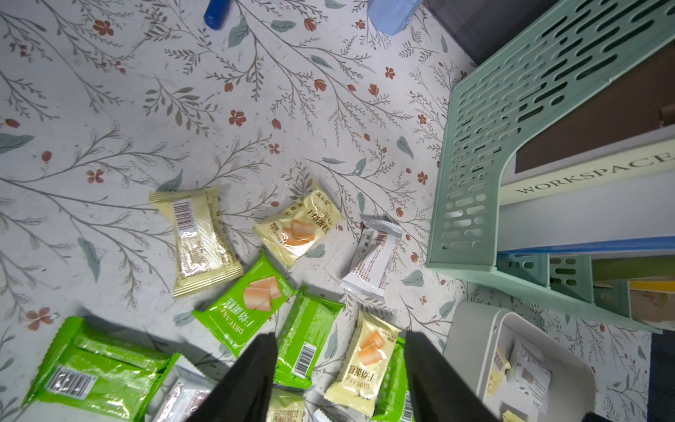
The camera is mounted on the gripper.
### What is the distance between the camera and the spot at pixel (344, 406)? Roughly is fine.
approx. 24 centimeters

### What is the distance between the camera and the spot at pixel (529, 389)? Roughly is fine.
approx. 31 centimeters

### What is the distance between the camera and the spot at pixel (294, 145)? Roughly is fine.
approx. 26 centimeters

### What is the distance between the camera and the spot at pixel (304, 325)? Roughly is fine.
approx. 22 centimeters

